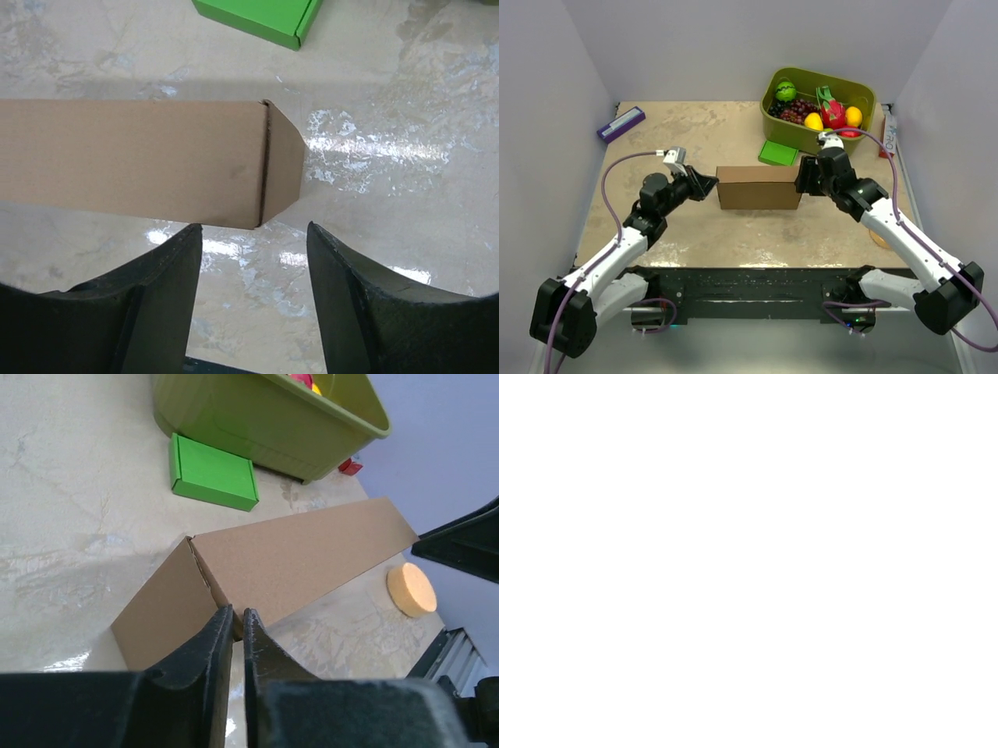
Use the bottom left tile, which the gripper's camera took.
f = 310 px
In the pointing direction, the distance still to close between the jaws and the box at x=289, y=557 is 4.9 cm.
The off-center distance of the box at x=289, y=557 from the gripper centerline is 3.0 cm to the right.
